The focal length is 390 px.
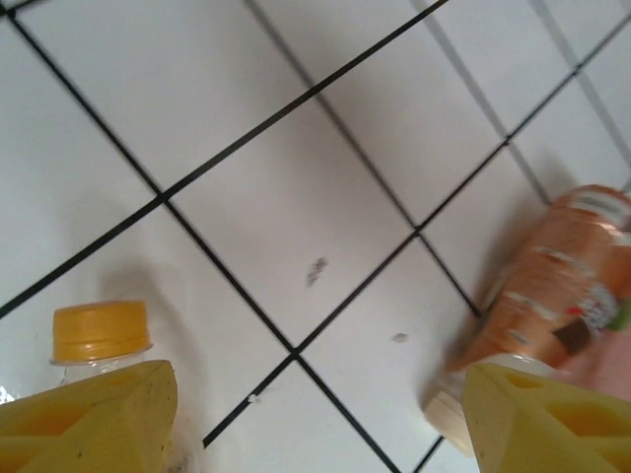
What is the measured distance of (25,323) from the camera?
0.517 feet

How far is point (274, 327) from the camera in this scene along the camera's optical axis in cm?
19.5

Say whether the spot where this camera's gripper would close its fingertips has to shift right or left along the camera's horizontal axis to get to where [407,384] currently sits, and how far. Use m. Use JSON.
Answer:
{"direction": "right", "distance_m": 0.052}

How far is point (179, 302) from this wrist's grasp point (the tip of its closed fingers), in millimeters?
107

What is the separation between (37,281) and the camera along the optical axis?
0.161 metres

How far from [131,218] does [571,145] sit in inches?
11.90

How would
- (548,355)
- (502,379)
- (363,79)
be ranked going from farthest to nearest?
(363,79)
(548,355)
(502,379)

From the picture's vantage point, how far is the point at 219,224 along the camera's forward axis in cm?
19.0

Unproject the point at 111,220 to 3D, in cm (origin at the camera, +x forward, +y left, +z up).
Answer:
(17.3, 9.0, 0.8)

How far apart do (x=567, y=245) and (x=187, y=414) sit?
211 millimetres

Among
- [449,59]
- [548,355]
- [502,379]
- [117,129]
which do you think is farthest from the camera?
[449,59]

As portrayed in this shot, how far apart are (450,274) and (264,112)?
0.143m

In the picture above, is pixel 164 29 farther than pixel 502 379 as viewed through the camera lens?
Yes

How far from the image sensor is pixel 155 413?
0.084 metres

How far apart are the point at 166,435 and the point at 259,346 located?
0.102m

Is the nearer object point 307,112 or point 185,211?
point 185,211

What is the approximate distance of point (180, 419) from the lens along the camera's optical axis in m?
0.174

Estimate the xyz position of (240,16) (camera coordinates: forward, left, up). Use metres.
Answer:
(0.203, 0.039, 0.117)

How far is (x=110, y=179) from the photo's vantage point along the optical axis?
0.570 feet

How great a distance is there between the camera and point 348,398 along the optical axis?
205 mm

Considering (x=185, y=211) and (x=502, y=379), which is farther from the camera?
(x=185, y=211)

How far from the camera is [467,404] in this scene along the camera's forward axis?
91 mm

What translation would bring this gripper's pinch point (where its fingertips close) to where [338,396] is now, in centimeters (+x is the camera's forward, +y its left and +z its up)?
(11.0, -1.2, -4.8)

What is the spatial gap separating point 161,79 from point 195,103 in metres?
0.019

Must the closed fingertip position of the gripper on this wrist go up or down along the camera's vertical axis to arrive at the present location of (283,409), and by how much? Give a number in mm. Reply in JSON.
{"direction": "down", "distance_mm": 50}

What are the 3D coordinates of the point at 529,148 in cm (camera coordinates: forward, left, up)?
(27.1, -15.2, 6.3)

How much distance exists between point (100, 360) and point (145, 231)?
2.61 inches
